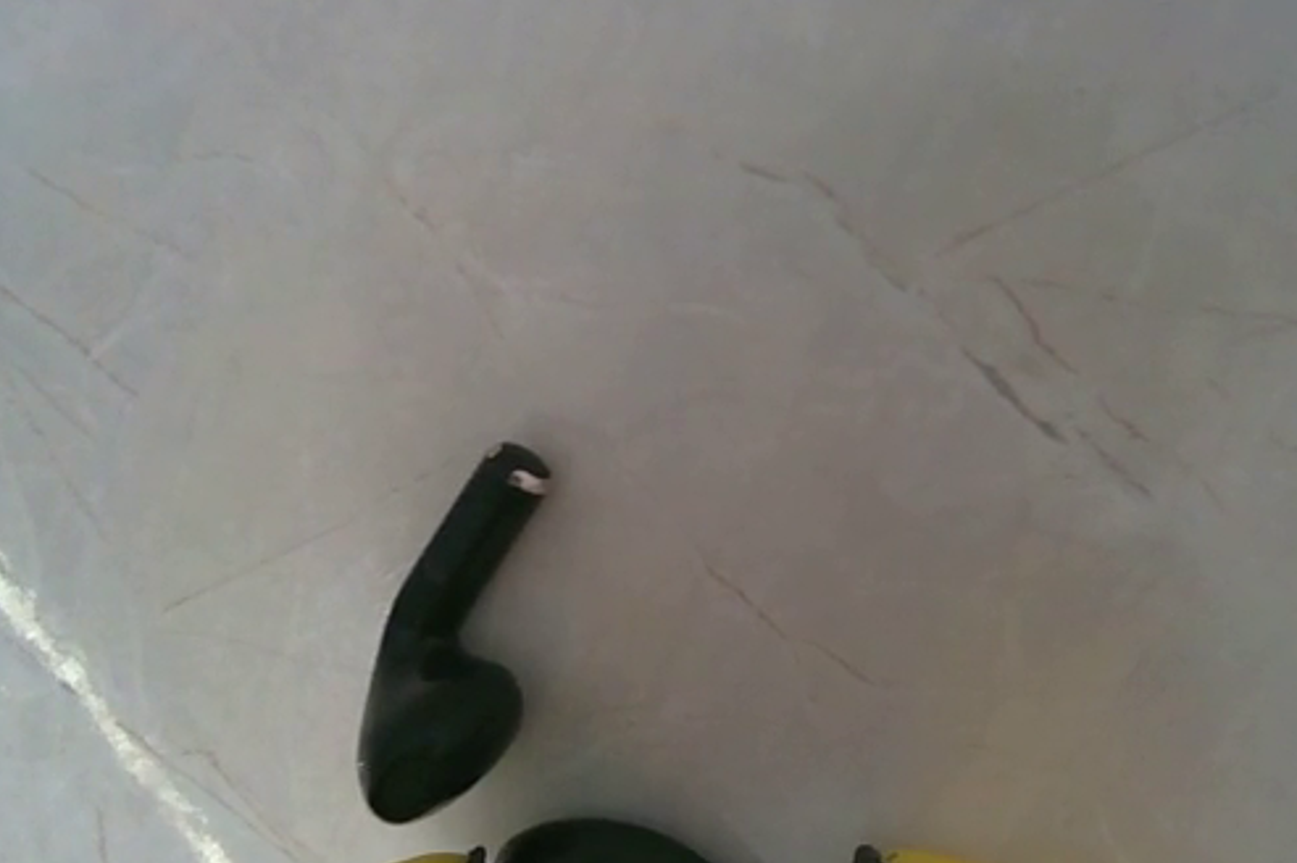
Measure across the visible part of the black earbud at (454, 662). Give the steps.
Real size ≈ 3.2 cm
Edge pixels: (416, 817), (510, 442)
Apparent size = √((510 - 416)² + (817 - 442)²) = 387 px
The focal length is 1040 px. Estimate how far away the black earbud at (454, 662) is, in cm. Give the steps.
Depth = focal length × real size / apparent size = 1040 × 3.2 / 387 = 8.6 cm
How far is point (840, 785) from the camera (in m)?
0.091
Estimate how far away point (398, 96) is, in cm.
8.4
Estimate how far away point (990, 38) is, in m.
0.073
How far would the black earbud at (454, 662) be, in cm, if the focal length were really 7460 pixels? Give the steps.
Depth = focal length × real size / apparent size = 7460 × 3.2 / 387 = 61.7 cm
